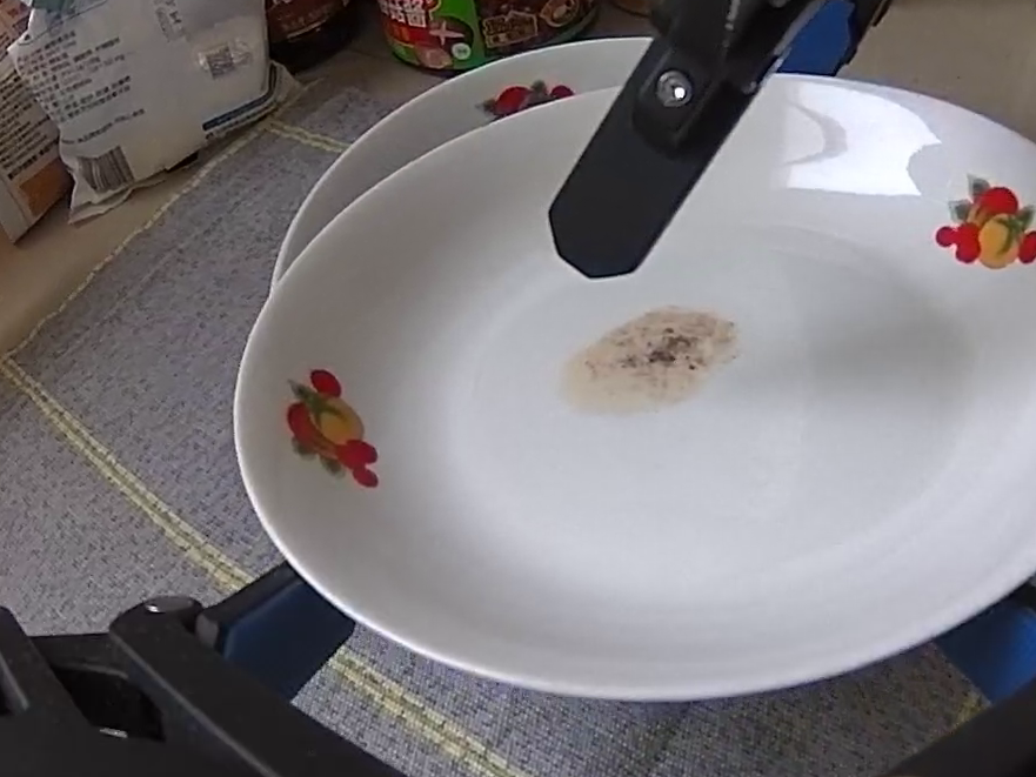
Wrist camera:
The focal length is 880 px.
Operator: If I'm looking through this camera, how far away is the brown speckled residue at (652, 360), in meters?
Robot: approx. 0.181 meters
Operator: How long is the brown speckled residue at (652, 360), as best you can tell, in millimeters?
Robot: approx. 38 millimeters
